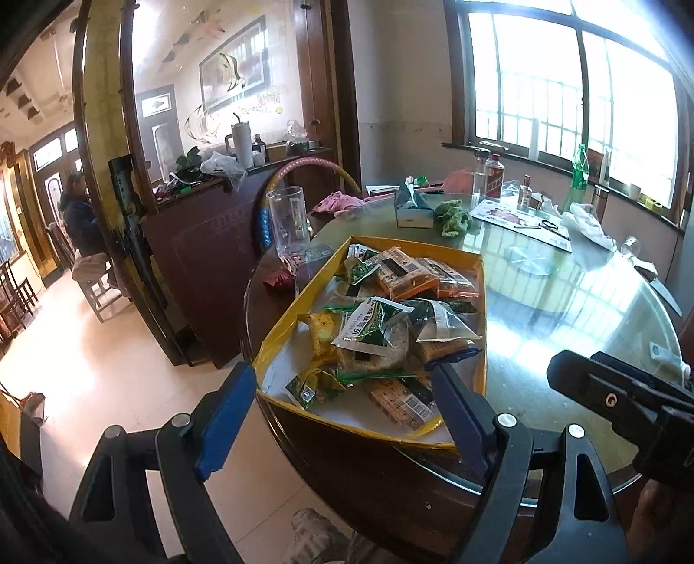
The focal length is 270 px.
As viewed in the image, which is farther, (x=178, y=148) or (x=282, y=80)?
(x=282, y=80)

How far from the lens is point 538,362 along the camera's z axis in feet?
0.93

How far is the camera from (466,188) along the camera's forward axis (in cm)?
86.6

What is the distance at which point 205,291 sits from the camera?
3.929ft

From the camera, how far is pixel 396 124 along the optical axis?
1716mm

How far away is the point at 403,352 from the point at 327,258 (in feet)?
0.97

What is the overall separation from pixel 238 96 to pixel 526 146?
187.7 cm

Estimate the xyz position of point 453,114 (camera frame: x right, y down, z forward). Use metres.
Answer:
(0.744, -1.221, 1.403)

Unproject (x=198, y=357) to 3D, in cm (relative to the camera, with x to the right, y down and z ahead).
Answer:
(-80.9, 34.9, 130.9)

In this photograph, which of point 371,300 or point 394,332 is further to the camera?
point 371,300

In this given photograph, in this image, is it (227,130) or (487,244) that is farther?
(227,130)

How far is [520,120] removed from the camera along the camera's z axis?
1.25m

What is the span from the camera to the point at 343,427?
20.0 centimetres

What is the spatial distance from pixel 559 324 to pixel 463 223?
1.116 feet

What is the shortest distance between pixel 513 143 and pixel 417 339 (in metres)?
1.93

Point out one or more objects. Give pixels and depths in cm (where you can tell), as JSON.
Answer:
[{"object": "tissue box", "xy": [412, 208], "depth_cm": 57.0}, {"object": "barcoded cracker pack", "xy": [403, 403], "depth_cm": 23.2}, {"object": "small yellow-green sachet", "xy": [312, 388], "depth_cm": 24.1}, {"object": "shallow yellow tray", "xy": [277, 336], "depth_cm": 30.2}, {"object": "round glass-topped table", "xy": [577, 312]}, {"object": "tall clear plastic cup", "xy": [288, 221]}]

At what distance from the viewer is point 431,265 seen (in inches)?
15.06

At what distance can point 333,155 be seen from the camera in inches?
66.63
